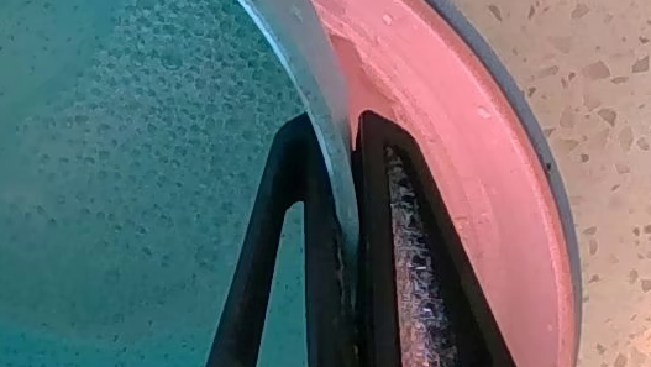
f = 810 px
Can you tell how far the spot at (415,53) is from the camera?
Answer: ~5.8 inches
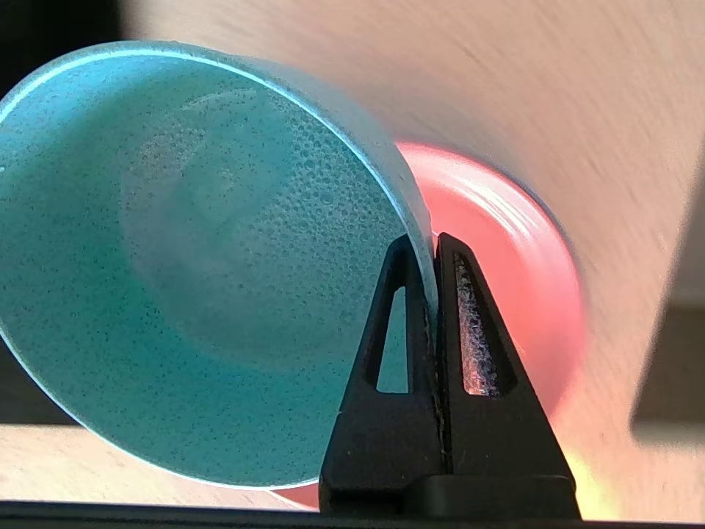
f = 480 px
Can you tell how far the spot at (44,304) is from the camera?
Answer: ~5.9 inches
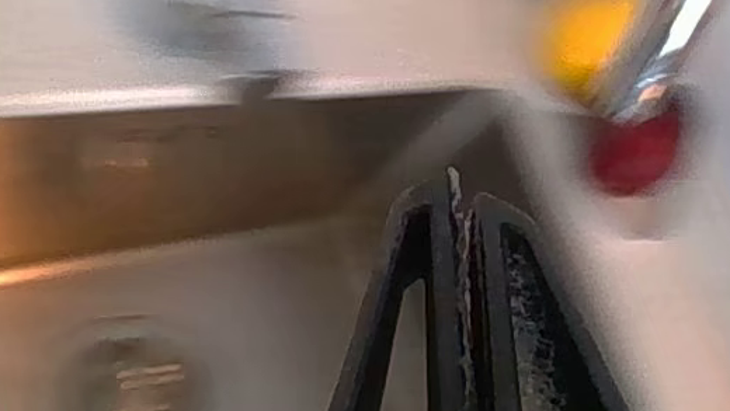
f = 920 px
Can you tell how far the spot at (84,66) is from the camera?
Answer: ~19.2 inches
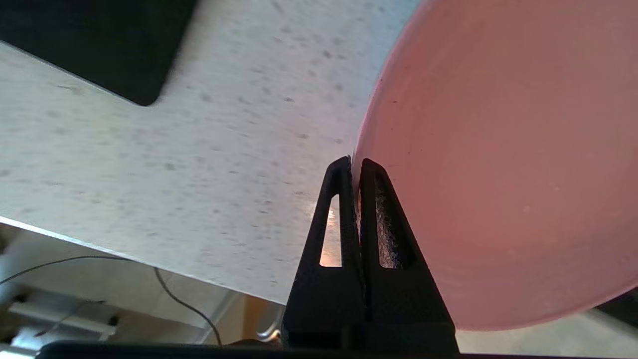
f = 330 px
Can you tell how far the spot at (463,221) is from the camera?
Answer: ~6.9 inches
